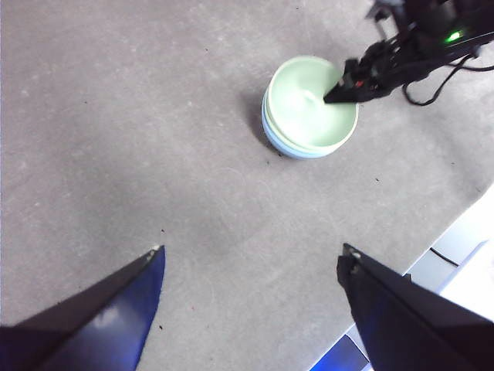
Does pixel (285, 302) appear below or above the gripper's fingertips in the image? below
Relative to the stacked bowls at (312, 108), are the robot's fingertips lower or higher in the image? lower
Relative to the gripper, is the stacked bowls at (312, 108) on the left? nope
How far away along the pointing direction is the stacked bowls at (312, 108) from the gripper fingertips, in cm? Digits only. 43.9
